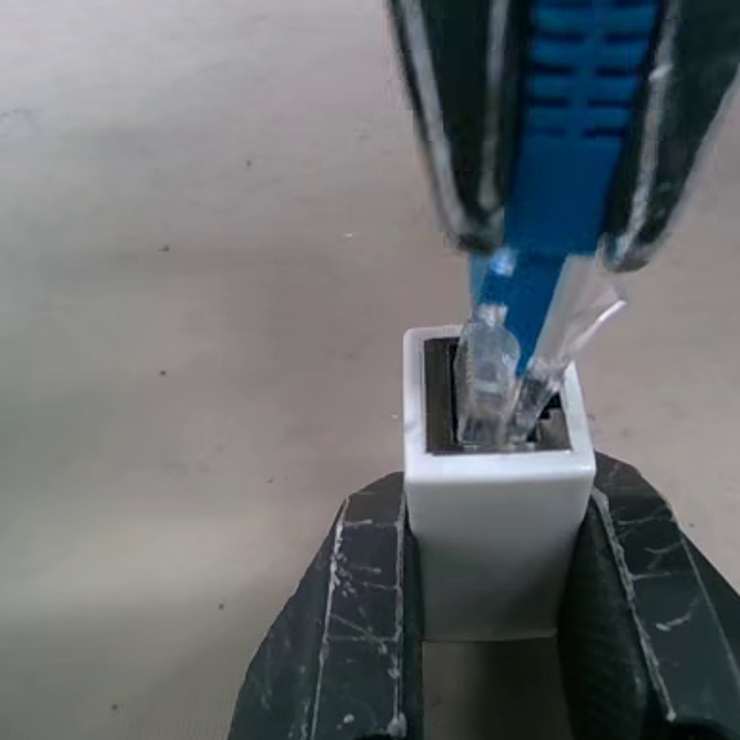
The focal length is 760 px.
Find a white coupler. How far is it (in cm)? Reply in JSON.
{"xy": [493, 531], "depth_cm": 7.7}
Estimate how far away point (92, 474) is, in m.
0.108
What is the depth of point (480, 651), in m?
0.089
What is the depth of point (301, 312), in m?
0.125
